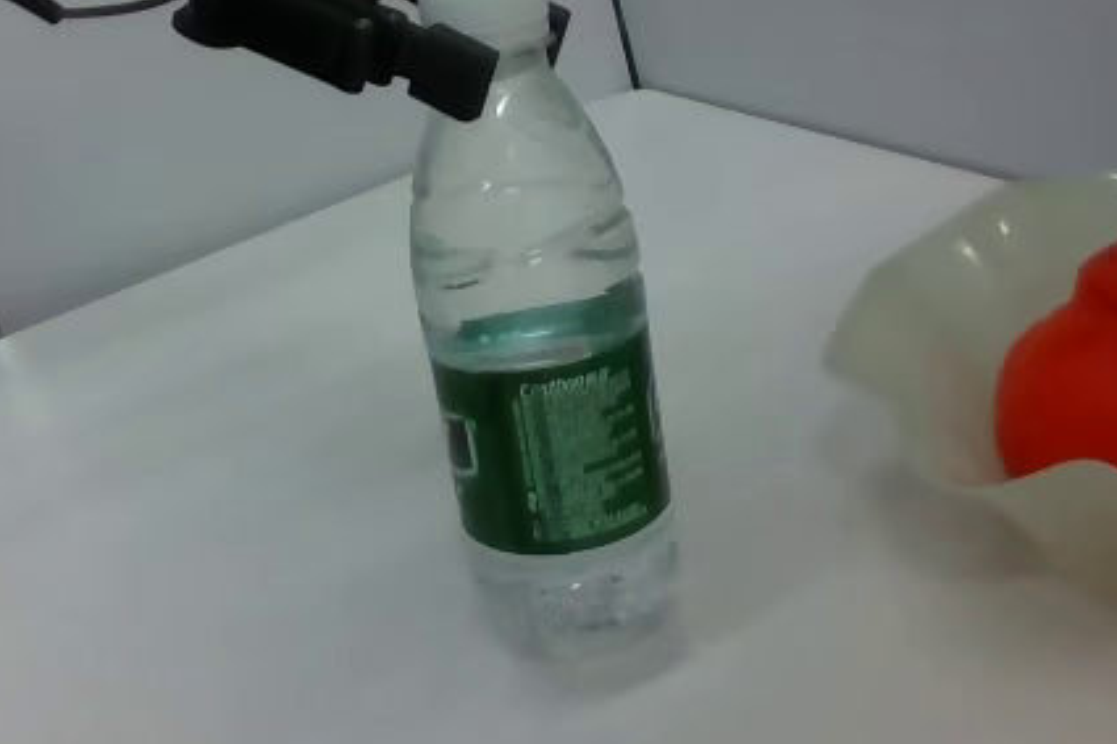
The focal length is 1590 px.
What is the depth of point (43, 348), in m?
0.816
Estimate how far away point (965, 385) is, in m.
0.469
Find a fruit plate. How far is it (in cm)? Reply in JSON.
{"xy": [926, 335], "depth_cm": 47.7}
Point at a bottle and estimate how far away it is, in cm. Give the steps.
Pixel: (524, 235)
Endpoints: (423, 327), (644, 297)
Size in the image = sqrt((644 - 423)**2 + (327 - 297)**2) = 223 px
Real size ~ 5.8 cm
Depth = focal length * real size / size in the image = 1590 * 5.8 / 223 = 41.4 cm
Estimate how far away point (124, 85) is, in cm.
85.2
